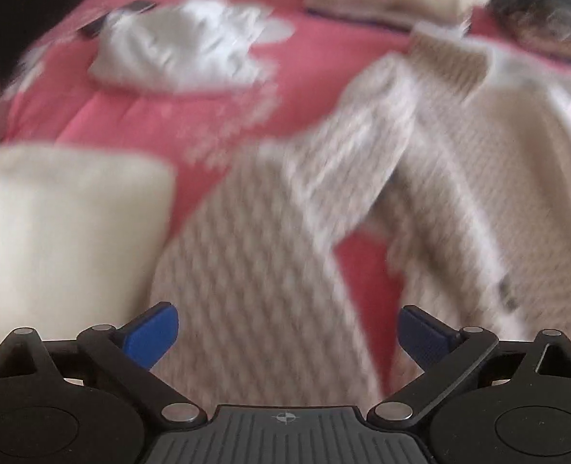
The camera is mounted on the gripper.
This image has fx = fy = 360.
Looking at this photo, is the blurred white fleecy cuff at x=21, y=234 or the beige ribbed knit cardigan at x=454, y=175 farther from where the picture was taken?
the beige ribbed knit cardigan
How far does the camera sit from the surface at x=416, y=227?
27.1 cm
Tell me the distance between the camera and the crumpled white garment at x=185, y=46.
37.3 cm
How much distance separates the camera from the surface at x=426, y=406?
6.3 cm
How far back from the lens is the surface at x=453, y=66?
38.6 cm
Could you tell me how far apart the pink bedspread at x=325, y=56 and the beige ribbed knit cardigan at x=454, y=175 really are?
26.1 cm
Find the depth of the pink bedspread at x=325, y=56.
43.8 cm
